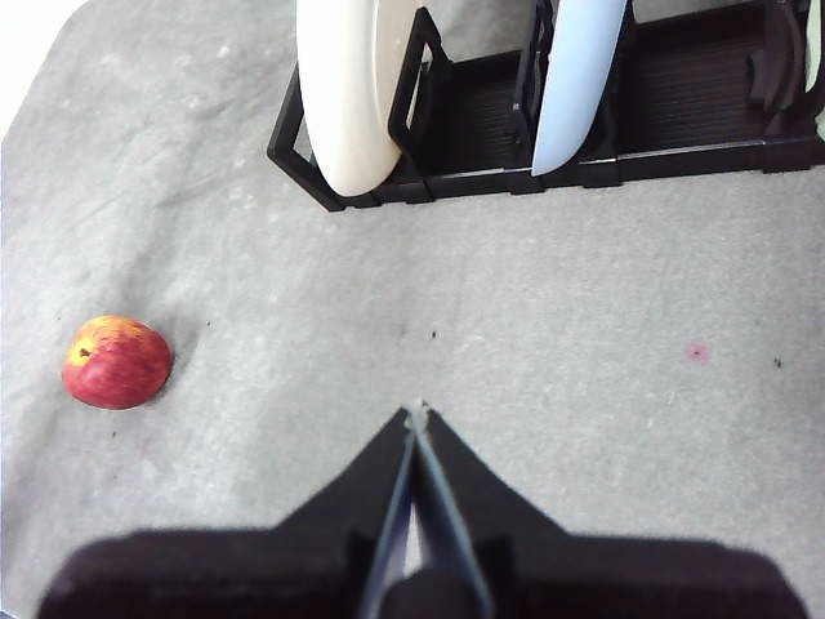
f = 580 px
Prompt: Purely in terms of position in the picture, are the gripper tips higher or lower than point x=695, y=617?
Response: higher

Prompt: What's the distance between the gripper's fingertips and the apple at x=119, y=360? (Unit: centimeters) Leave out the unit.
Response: 39.2

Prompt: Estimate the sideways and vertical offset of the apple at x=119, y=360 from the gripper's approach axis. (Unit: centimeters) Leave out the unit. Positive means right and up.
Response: [-22.9, -12.4]

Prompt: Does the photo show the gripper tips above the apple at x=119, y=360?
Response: no

